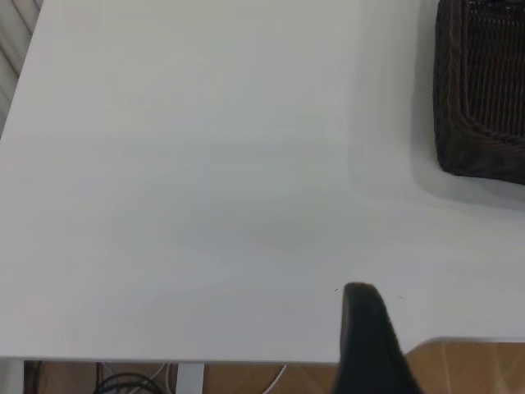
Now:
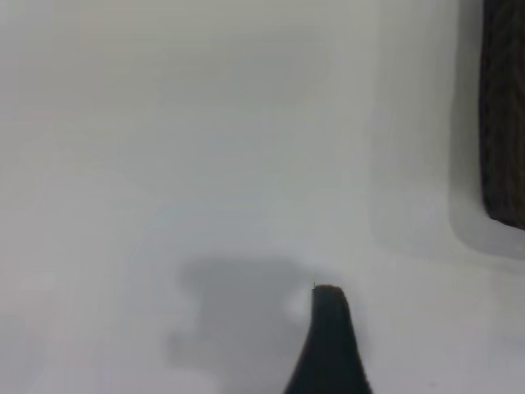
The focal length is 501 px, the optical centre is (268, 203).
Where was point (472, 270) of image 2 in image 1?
[431, 209]
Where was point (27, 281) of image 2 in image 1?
[56, 198]
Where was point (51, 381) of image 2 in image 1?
[63, 277]
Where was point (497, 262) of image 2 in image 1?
[451, 204]
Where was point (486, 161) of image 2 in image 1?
[438, 122]
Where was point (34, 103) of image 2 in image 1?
[84, 74]
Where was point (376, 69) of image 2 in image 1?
[354, 67]
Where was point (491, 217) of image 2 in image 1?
[443, 170]
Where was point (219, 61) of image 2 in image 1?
[232, 56]
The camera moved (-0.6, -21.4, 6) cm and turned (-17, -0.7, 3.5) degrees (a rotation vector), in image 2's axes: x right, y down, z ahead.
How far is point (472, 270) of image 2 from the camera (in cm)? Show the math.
In image 1: (431, 209)
Lens distortion: small
With the camera's turn undone = (431, 209) rotated by (17, 0.7, -3.5) degrees = (441, 45)
Shift in y = 45 - 270 = -225 px
Pixels from centre = 45 - 203 = -158 px
Depth = (focal length * move down - pixels from centre * move ahead) / shift = (501 * (-21.4) - (-158) * 6) / (-225) = (-10721.4 - (-948)) / (-225) = -9773.4 / (-225) = 43.4 cm
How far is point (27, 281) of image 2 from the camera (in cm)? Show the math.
In image 1: (56, 198)
Lens distortion: small
With the camera's turn undone = (56, 198) rotated by (17, 0.7, -3.5) degrees = (49, 59)
Shift in y = 59 - 281 = -222 px
Pixels from centre = 59 - 203 = -144 px
Depth = (focal length * move down - pixels from centre * move ahead) / shift = (501 * (-21.4) - (-144) * 6) / (-222) = (-10721.4 - (-864)) / (-222) = -9857.4 / (-222) = 44.4 cm
